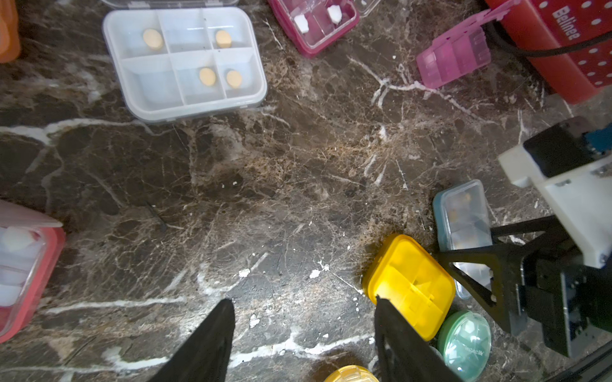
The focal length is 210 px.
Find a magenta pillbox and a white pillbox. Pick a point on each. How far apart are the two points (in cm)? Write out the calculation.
Magenta pillbox: pixel (314, 22), depth ≈ 18.8 cm
White pillbox: pixel (185, 62), depth ≈ 14.8 cm
Gap across the image ≈ 10.7 cm
Depth gap = 18.8 - 14.8 = 4.0 cm
Distance = sqrt(gap across the image^2 + depth gap^2) = sqrt(10.7^2 + 4.0^2) = 11.4 cm
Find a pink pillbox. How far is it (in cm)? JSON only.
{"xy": [453, 56], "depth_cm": 22.4}
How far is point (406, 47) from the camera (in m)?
0.231
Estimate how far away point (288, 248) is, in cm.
19.0
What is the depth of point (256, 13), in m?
0.179
